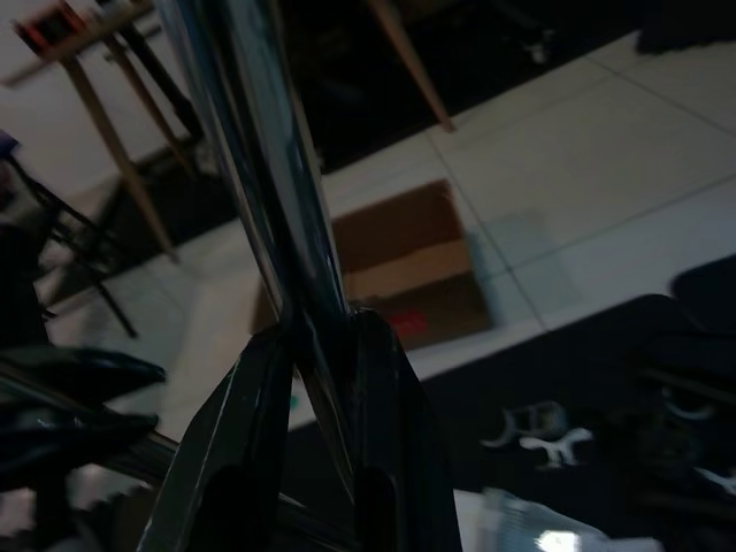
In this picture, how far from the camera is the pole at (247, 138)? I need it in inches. 2.9 in
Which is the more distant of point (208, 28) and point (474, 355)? Point (474, 355)
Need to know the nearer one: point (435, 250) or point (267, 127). Point (267, 127)
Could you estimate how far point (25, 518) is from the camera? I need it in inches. 37.8 in
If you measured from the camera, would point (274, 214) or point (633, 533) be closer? Point (274, 214)
